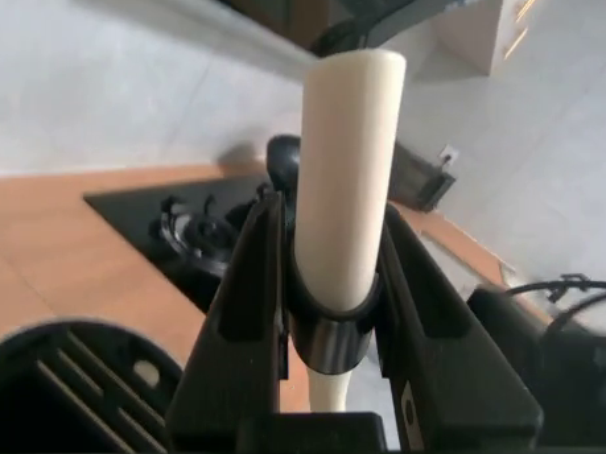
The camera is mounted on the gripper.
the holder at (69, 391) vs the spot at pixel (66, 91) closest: The holder at (69, 391)
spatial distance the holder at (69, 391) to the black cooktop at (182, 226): 487 mm
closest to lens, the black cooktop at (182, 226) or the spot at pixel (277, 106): The black cooktop at (182, 226)
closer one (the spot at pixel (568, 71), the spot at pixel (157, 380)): The spot at pixel (157, 380)
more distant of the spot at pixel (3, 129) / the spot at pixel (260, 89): The spot at pixel (260, 89)
